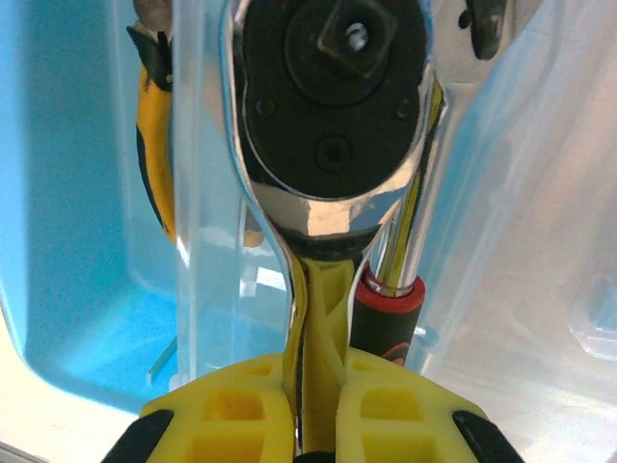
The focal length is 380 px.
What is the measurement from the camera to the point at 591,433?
0.646 feet

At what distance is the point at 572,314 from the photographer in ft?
0.558

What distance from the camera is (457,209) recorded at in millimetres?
159

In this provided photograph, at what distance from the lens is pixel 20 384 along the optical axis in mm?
311

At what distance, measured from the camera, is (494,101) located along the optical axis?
139 millimetres

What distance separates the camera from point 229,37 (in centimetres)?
5.7

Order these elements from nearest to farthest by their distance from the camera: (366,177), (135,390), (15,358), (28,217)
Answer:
(366,177), (28,217), (135,390), (15,358)

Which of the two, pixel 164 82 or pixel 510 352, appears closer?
pixel 164 82

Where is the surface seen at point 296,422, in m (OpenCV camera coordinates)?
(-0.002, 0.030, 0.060)

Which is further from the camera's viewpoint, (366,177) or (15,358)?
(15,358)

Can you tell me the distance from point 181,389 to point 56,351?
0.138 metres

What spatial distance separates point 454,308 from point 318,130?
0.151 metres

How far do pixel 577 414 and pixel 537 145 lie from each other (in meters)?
0.146

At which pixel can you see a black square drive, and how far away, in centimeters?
(358, 39), 5.5 centimeters

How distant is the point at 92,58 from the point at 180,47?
0.042 m

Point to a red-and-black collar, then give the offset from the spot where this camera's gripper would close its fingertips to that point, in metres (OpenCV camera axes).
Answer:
(388, 300), offset (0.018, -0.017, -0.003)

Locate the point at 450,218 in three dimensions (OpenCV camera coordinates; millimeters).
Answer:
(61, -6, 161)

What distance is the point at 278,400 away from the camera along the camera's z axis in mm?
67

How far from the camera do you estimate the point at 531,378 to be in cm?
19.0
